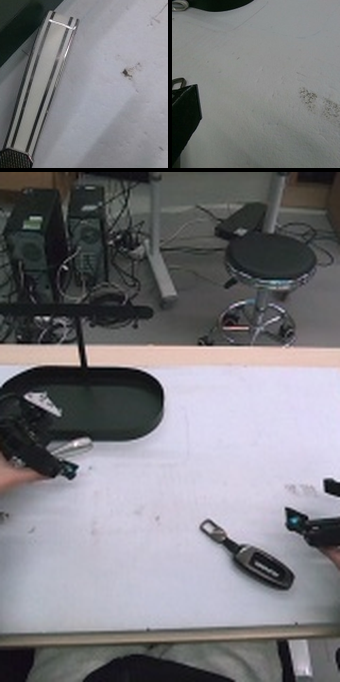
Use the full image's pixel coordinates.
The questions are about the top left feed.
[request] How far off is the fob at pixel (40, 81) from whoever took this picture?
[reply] About 10.9 centimeters
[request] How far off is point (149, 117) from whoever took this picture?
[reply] About 12.9 centimeters
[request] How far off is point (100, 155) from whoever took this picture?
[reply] About 11.7 centimeters
